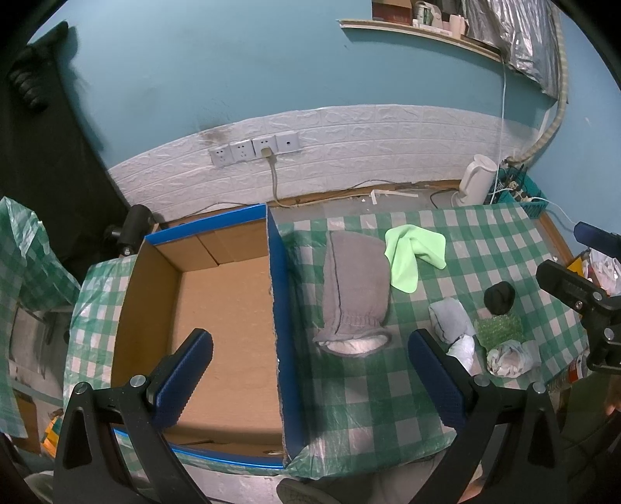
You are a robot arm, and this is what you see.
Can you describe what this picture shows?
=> A robot's gripper arms reach over a table with a checked cover, which holds an open cardboard box, a grey mitt-like cloth item, a smaller cloth and a few small bundles.
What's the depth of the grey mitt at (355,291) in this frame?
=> 29.5 cm
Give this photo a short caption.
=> Robot grippers over a cluttered table
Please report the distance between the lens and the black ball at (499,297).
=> 28.4 cm
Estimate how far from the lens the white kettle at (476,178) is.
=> 76.6 cm
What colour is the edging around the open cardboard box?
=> The edging around the box is blue.
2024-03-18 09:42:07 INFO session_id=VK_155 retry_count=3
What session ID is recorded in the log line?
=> The session ID is VK_155.
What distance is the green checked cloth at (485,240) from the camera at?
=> 39.1 cm
